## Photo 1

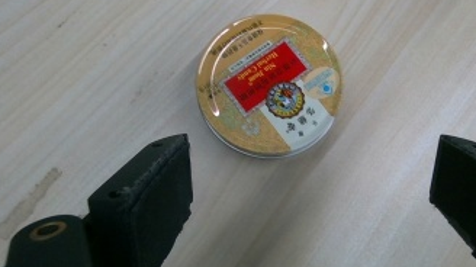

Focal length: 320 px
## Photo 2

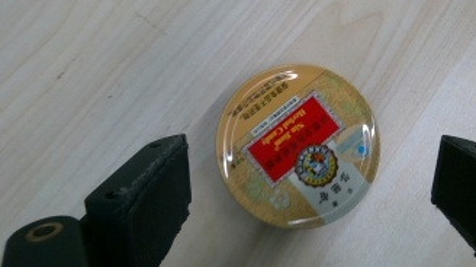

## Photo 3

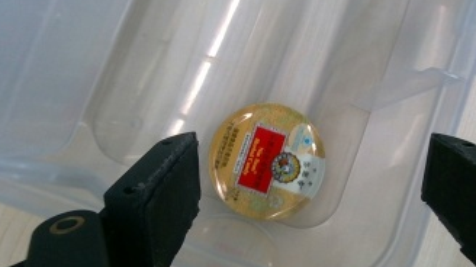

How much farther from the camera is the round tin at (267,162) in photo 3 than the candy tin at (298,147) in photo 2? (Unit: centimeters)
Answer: 5.4
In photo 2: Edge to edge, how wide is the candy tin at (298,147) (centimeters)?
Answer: 6.9
